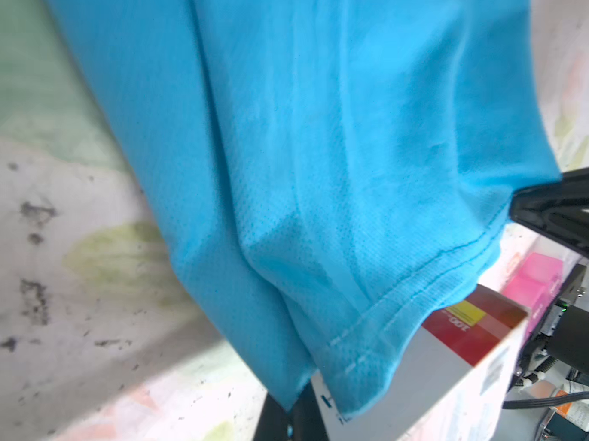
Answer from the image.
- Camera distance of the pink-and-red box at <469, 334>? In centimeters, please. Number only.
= 14.8
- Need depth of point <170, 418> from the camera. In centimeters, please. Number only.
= 10.3
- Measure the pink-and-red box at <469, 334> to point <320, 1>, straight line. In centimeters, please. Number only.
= 15.3
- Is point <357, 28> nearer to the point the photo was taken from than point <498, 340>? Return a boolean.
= true
